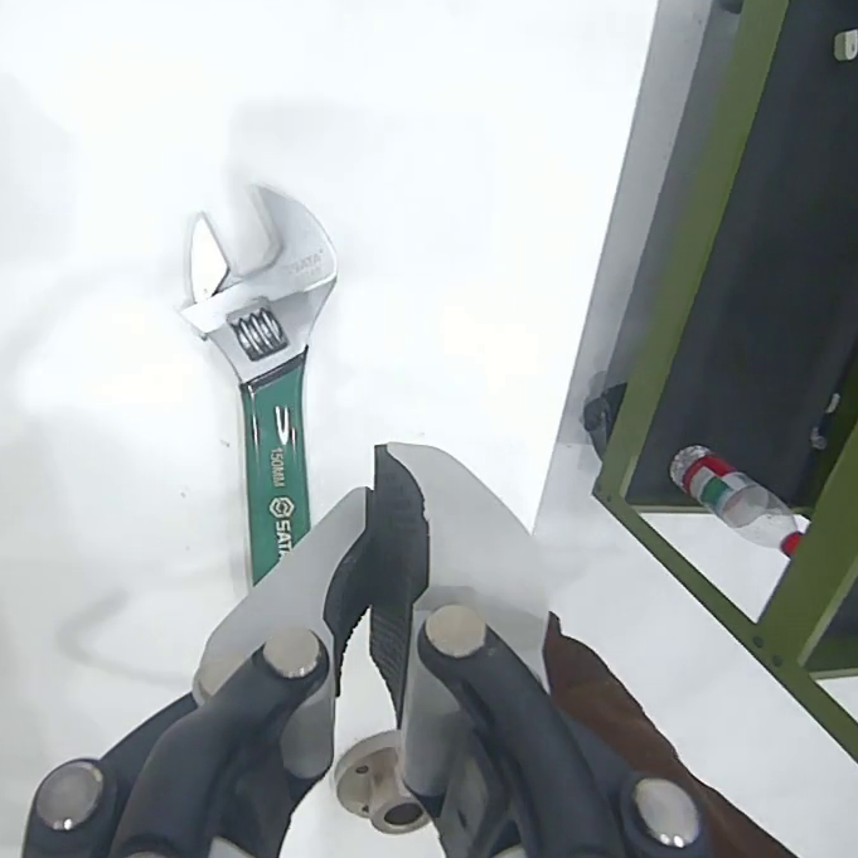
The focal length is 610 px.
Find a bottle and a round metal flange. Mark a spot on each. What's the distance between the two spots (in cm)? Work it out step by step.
Bottle: pixel (742, 503), depth ≈ 74.5 cm
Round metal flange: pixel (368, 780), depth ≈ 26.7 cm
Difference across the image ≈ 48.5 cm
Depth difference = 74.5 − 26.7 = 47.8 cm
Total distance = √(difference across the image² + depth difference²) = √(48.5² + 47.8²) = 68.1 cm
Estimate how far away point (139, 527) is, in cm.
19.5
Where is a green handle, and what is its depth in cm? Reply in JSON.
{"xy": [272, 406], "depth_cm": 17.4}
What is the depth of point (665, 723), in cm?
134.0
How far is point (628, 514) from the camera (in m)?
0.78
